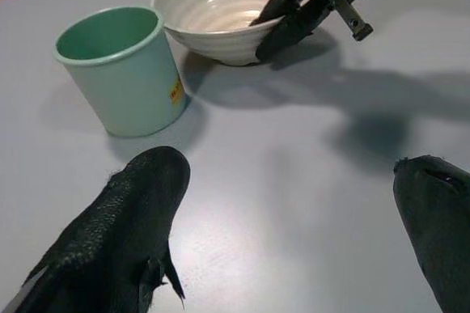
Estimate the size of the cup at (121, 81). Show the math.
True size ≈ 10.7 cm
Opposite edges: (101, 11), (138, 136)
Size in the image = √((138 - 101)² + (136 - 11)²) = 130 px
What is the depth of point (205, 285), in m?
0.198
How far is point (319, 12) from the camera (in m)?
0.252
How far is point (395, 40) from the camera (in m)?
0.333
